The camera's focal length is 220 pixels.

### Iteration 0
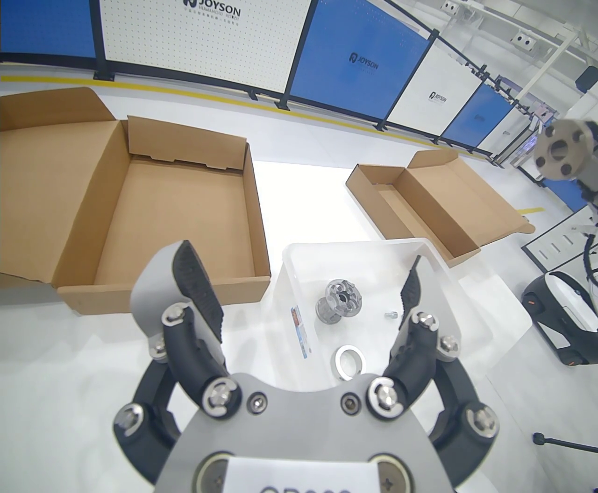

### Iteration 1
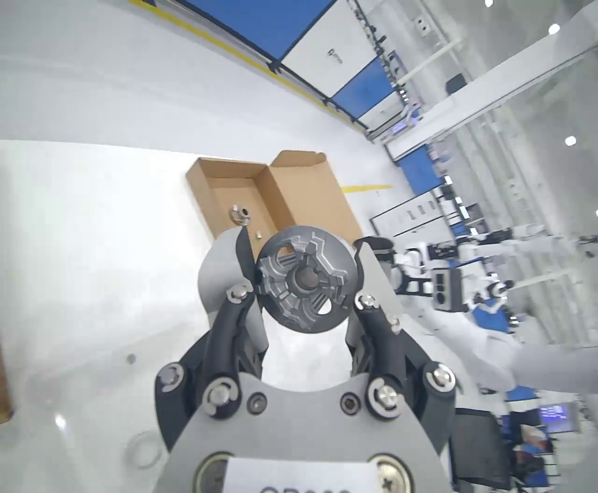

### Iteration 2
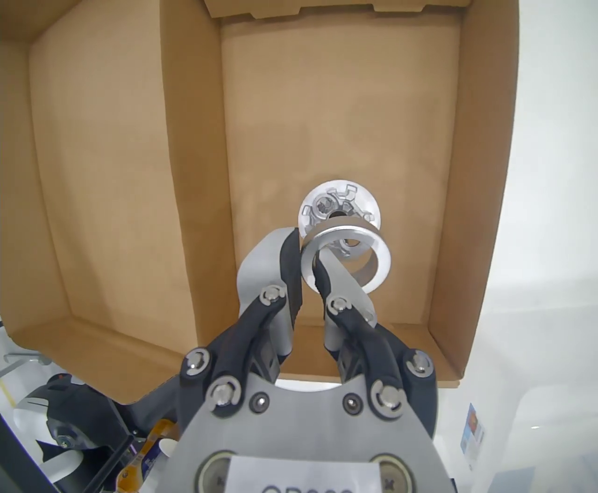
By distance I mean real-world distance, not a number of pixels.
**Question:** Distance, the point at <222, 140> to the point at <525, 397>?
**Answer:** 43.2 centimeters.

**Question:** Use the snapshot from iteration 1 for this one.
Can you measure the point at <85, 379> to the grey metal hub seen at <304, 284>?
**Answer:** 34.3 centimeters.

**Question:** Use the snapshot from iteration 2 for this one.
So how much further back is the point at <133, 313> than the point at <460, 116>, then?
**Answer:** 3.9 centimeters.

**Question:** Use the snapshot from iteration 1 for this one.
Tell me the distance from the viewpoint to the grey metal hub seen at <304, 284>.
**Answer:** 11.9 centimeters.

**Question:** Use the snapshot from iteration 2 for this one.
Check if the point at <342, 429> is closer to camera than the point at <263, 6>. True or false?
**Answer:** True.

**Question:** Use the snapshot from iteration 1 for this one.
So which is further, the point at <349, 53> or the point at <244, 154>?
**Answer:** The point at <349, 53>.

